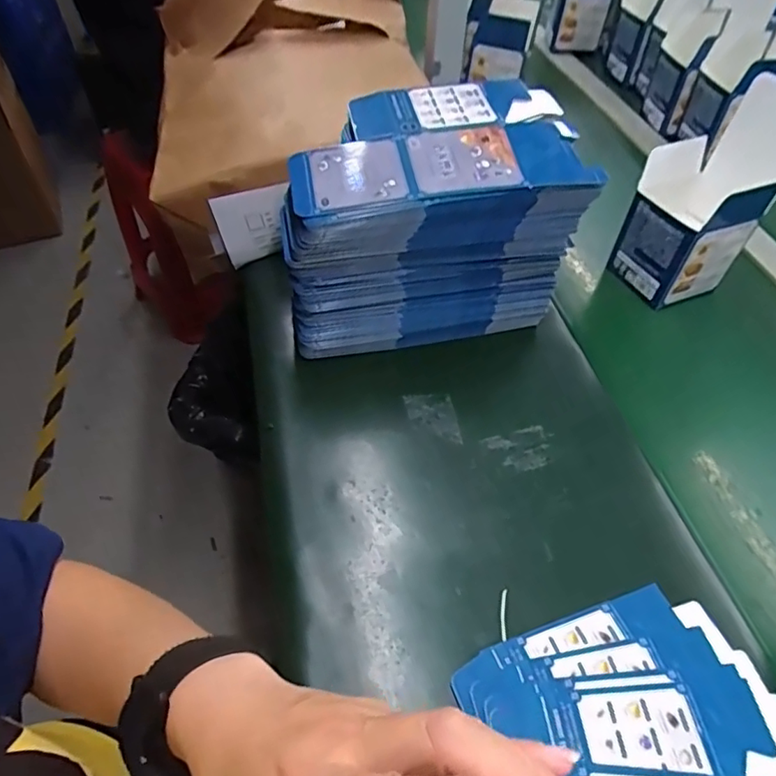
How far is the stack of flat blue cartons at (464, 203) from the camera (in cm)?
52.9
